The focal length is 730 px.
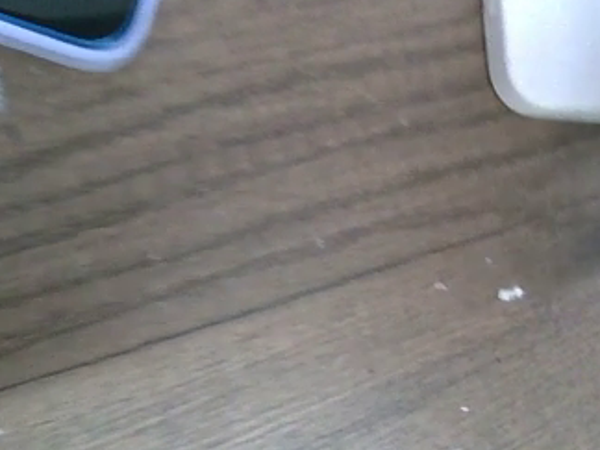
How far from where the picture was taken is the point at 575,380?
234 millimetres

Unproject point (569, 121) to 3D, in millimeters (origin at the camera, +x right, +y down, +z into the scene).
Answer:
(92, -36, 247)

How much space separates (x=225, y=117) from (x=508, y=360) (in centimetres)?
11.4

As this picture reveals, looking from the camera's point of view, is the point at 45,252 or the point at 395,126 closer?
the point at 45,252

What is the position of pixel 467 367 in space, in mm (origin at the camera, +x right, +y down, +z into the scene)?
(50, 43, 220)

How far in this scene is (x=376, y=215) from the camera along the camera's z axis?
0.708ft

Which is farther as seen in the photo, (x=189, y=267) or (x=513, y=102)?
(x=513, y=102)

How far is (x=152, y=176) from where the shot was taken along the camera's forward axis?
193 millimetres

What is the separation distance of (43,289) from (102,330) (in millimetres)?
18

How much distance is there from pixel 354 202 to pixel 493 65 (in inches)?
2.71

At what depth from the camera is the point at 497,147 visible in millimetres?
235

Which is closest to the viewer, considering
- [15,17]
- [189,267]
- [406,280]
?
[15,17]

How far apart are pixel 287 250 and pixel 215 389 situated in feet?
0.14

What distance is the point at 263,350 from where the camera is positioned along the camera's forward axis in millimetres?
198

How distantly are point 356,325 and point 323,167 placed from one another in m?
0.05

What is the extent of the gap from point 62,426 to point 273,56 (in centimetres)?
11.5

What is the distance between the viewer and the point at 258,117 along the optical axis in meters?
0.21

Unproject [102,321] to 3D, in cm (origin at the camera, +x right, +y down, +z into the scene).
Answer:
(-5.0, 2.4, 18.4)

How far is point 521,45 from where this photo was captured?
23.1cm

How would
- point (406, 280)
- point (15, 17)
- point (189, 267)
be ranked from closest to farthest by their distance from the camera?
1. point (15, 17)
2. point (189, 267)
3. point (406, 280)

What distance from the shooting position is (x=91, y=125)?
0.19m

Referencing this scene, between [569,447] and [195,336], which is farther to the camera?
[569,447]

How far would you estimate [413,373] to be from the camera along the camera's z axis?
0.701 ft
